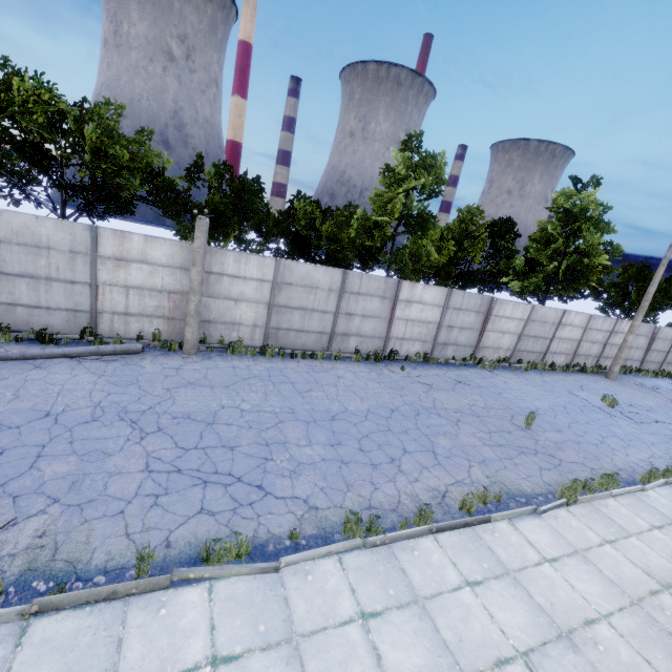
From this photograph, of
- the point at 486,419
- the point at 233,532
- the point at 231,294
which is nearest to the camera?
the point at 233,532

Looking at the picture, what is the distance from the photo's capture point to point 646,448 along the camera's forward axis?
1238 centimetres

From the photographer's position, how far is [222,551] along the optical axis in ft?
16.2

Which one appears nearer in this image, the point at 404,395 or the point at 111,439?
the point at 111,439

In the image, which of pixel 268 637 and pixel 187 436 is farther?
pixel 187 436

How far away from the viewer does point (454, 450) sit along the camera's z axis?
945 cm

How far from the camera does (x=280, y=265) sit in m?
13.1

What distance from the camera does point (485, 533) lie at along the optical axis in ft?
22.1

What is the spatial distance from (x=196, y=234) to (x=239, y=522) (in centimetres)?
856

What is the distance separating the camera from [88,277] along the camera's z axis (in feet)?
35.9

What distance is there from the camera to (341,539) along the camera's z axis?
5902 millimetres

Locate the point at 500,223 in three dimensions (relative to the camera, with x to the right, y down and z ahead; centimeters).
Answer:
(1191, -818, 2434)

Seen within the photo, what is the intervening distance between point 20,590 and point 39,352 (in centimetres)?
720

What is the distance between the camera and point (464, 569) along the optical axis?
5836 mm

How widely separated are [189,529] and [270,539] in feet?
4.32

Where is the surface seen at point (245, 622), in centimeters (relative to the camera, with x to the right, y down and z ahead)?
(-118, 373, 438)

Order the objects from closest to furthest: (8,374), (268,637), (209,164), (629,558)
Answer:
(268,637) → (629,558) → (8,374) → (209,164)

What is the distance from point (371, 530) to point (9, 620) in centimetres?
492

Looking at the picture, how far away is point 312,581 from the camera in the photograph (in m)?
5.08

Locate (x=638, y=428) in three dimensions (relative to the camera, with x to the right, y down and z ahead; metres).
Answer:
(12.80, 3.93, 14.20)

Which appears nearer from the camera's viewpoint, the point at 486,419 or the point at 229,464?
the point at 229,464

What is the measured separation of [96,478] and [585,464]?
12.8m

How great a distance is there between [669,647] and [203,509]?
25.6 feet
